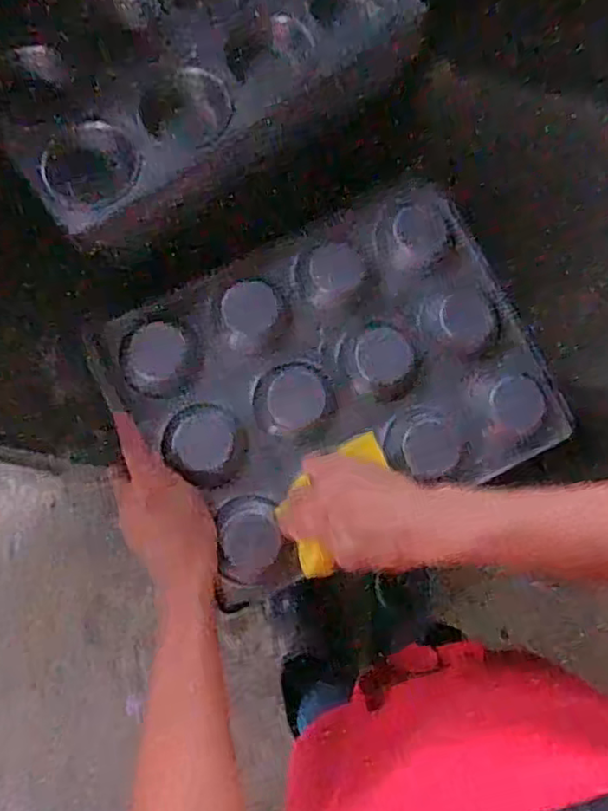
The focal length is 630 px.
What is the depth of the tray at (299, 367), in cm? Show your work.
Endpoints: (165, 462), (502, 291)
Actual span ≈ 31.3 cm
Apparent span = √((502 - 165)² + (462 - 291)²) = 378 px
Distance = focal length · actual span / apparent span = 630 · 31.3 / 378 = 52.2 cm
